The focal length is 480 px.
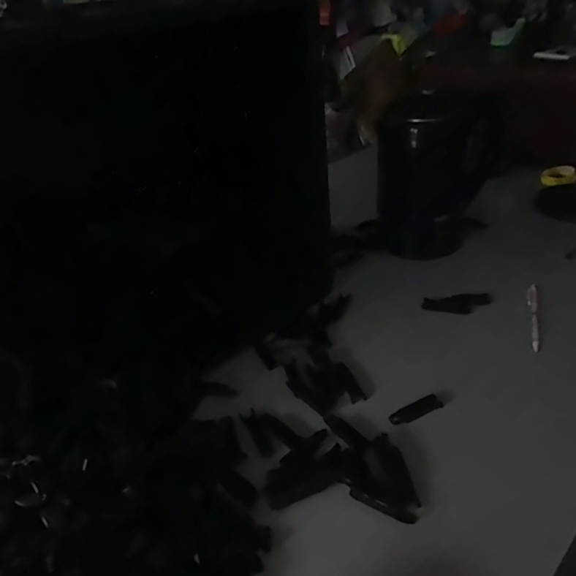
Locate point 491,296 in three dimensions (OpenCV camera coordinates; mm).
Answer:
(292, 12, 689)

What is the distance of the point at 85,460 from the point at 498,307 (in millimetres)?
552

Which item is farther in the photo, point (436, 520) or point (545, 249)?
point (545, 249)

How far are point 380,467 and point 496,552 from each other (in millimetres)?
120

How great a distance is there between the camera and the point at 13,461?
0.440 m

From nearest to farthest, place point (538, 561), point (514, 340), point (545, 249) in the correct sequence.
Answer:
1. point (538, 561)
2. point (514, 340)
3. point (545, 249)

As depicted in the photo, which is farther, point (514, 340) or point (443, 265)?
point (443, 265)

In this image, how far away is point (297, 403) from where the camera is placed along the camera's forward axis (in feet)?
1.860

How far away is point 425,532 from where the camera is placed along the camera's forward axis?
1.404ft

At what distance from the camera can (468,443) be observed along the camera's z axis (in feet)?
1.700

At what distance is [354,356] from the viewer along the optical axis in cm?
62.1

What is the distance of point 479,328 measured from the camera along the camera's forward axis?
0.653 m

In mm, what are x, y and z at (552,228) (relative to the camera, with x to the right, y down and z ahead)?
(506, -114, 919)

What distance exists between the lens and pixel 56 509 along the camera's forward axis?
398 millimetres

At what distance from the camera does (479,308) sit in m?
0.684

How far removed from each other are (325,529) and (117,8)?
216.6 centimetres

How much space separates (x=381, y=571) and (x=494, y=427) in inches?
8.95

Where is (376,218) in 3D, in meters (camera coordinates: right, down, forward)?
(0.163, -0.128, 0.890)

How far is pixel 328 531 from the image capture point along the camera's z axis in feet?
1.434

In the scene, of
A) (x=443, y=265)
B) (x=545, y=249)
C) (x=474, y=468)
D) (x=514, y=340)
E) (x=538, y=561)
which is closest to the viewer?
(x=538, y=561)

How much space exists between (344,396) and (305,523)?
0.541 feet

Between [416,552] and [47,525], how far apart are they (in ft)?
1.014

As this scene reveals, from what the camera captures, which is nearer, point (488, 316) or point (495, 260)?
point (488, 316)
